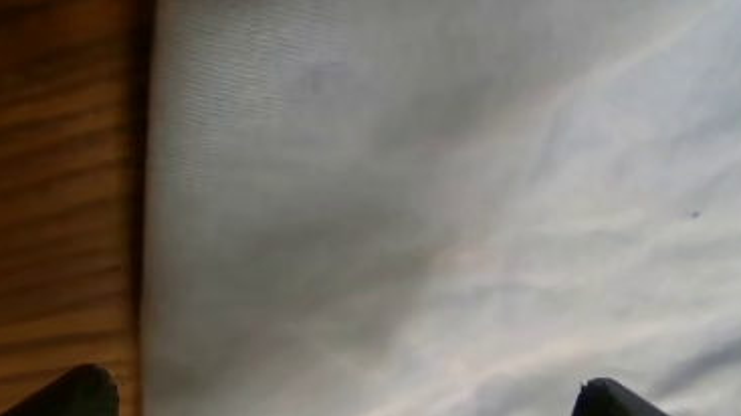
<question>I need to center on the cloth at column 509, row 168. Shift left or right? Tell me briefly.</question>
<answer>To center on the cloth at column 509, row 168, the arm must translate right.</answer>
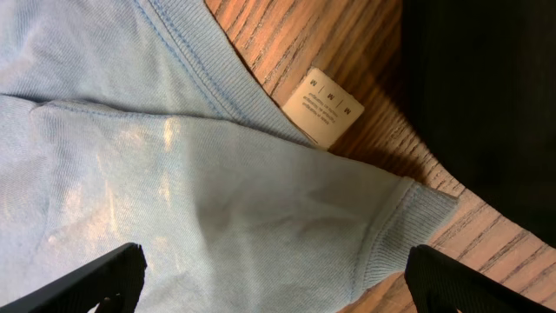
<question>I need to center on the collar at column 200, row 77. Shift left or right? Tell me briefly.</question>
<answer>To center on the collar at column 200, row 77, the arm must translate left.</answer>
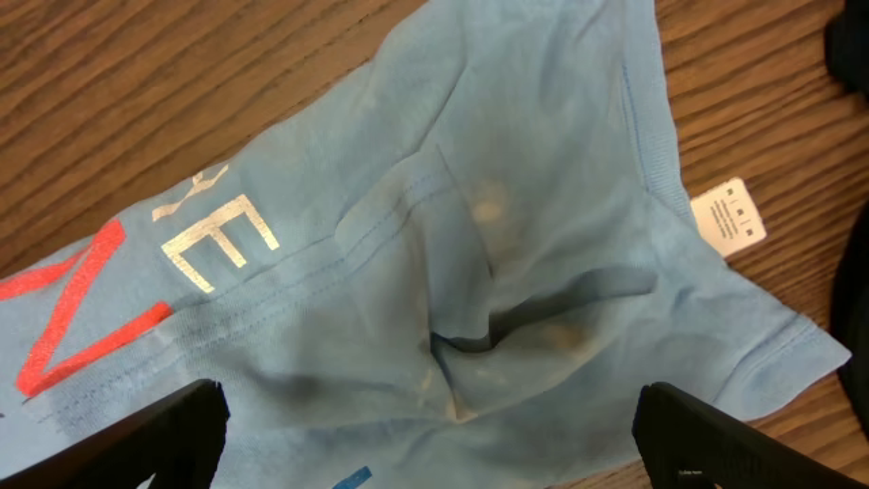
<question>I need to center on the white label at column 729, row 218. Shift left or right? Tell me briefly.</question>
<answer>To center on the white label at column 729, row 218, the arm must translate right.</answer>
